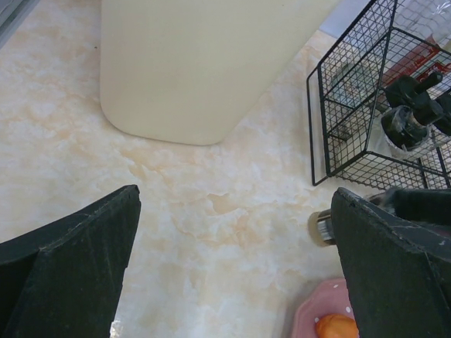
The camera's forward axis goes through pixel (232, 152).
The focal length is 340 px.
**Question:** Identify the bottle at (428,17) and give its position relative to the camera as x, y, z in m, using the axes x right, y down, z forward.
**Answer:** 0.254, -0.175, 0.429

